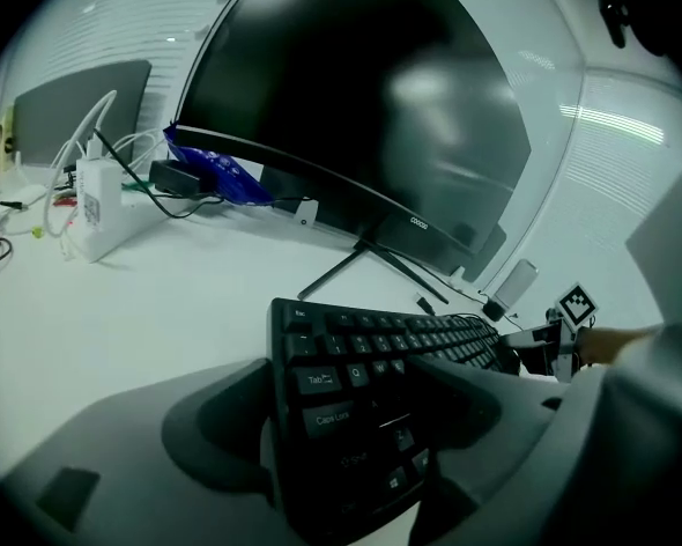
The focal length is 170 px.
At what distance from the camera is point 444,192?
23.2 centimetres

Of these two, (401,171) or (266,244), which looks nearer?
(401,171)

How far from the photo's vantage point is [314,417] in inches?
2.89

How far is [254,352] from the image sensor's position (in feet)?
0.39

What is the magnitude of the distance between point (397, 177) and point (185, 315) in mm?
255

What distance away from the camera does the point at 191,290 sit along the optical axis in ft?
0.42

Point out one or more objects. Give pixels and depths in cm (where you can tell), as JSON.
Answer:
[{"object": "white charger", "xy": [96, 205]}, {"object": "keyboard", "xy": [362, 373], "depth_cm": 9.8}]

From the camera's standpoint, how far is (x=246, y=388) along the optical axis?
0.230 ft

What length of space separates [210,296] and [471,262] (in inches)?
27.66

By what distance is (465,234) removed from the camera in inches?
12.63

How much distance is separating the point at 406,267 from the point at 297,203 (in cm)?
25.2

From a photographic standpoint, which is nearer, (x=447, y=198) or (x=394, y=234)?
(x=447, y=198)

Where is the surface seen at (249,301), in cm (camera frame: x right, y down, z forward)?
(-8.5, 2.6, 15.0)

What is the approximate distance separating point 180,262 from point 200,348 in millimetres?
102

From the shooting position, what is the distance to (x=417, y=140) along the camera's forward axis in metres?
0.17

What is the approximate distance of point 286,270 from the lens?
0.683 feet

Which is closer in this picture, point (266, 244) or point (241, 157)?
point (241, 157)

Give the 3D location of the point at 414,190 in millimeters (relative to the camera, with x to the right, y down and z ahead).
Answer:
(97, -110, 210)
